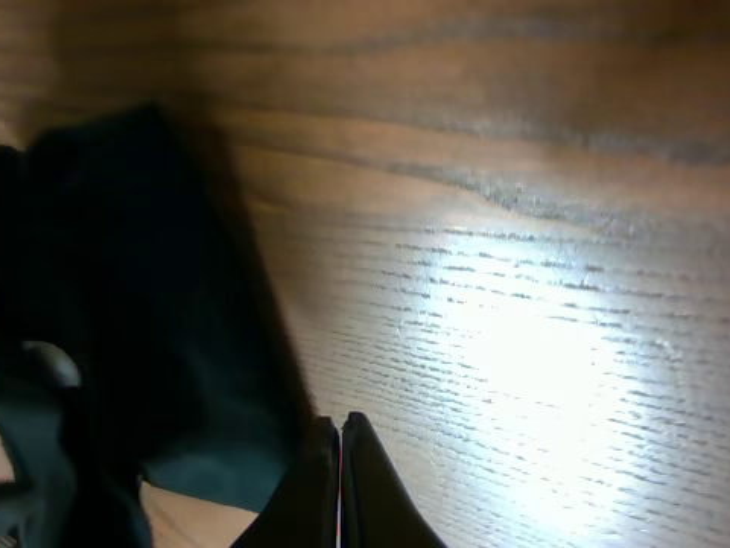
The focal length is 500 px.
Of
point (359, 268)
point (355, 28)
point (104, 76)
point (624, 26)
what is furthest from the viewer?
point (104, 76)

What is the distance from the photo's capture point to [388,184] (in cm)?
15.6

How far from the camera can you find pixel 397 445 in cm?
20.0

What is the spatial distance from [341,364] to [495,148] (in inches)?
4.06

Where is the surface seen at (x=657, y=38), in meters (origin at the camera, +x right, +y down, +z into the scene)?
(0.064, -0.052, 0.111)

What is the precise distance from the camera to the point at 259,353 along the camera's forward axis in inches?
7.73

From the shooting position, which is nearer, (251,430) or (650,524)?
(650,524)

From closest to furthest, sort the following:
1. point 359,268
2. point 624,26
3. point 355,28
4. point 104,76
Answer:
point 624,26 < point 355,28 < point 359,268 < point 104,76

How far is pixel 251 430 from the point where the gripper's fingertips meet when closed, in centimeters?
11.6

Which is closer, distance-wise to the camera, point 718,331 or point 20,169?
point 718,331

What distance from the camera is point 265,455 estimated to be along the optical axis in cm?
20.3

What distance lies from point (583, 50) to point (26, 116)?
25.0 cm

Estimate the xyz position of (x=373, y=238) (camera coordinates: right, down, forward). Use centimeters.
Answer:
(0.3, -1.2, 16.6)

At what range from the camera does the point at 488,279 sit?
0.501 feet

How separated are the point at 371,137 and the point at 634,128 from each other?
71 mm

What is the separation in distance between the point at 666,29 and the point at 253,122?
0.122 metres

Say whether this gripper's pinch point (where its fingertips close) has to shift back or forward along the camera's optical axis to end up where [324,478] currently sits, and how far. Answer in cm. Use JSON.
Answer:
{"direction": "back", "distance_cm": 2.6}

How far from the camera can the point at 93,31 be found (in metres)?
0.191

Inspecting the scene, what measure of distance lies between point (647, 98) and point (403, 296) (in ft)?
0.292

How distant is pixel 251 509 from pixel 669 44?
0.746 feet

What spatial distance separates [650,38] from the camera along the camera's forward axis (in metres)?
0.111

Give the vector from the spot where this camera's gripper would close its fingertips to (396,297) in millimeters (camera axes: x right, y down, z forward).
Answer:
(15, -26, 77)

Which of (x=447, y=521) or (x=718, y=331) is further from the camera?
(x=447, y=521)

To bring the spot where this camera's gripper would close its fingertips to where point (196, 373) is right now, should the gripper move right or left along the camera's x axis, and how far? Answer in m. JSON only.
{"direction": "left", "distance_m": 0.060}

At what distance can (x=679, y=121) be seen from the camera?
115mm

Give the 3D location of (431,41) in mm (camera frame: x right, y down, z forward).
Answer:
(18, -62, 133)

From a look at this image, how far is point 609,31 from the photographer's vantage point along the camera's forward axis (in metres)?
0.114
